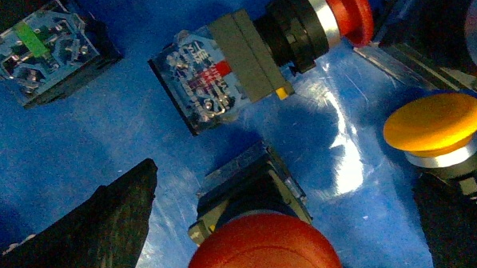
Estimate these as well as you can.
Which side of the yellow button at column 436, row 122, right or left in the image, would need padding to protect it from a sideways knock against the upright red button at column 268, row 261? Left.
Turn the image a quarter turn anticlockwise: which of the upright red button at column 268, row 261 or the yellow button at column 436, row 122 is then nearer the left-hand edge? The yellow button.
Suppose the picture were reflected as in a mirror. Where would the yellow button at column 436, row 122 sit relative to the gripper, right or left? Left.
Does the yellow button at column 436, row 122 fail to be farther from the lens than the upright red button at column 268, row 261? No.
